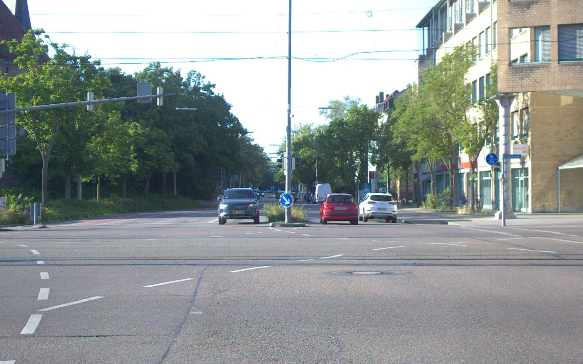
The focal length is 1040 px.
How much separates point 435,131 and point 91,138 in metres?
25.7

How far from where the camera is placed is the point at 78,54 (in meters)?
68.1

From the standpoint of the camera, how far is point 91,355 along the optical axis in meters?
8.90

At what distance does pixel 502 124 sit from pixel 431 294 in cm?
5596

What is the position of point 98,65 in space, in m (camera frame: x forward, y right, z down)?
(68.77, -12.64, -7.45)

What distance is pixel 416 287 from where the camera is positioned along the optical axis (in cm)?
1441

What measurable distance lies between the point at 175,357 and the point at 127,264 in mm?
10639

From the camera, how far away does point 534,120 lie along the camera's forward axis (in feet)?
225

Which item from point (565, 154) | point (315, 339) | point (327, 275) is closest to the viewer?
point (315, 339)

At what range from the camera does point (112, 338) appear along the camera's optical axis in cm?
994

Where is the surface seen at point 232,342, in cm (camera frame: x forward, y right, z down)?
(965, -53, 151)

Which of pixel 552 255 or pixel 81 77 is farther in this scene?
pixel 81 77

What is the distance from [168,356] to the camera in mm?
8879

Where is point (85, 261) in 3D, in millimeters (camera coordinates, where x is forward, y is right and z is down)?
(19719, -3869, 1575)

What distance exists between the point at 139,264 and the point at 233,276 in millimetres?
3339

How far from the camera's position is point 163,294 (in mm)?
13692

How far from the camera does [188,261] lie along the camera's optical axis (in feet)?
65.4

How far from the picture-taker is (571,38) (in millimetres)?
55700

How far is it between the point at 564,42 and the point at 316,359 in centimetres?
5005

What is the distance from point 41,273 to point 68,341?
25.7ft

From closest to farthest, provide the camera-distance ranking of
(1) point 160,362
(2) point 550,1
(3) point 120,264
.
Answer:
(1) point 160,362 → (3) point 120,264 → (2) point 550,1

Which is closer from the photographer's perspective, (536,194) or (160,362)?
(160,362)
